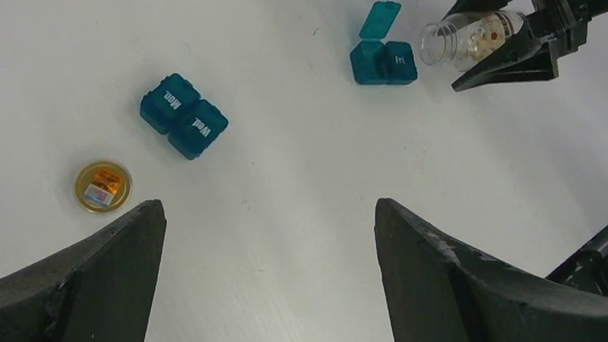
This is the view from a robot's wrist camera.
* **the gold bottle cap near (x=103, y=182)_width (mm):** 36
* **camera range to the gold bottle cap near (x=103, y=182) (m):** 0.303
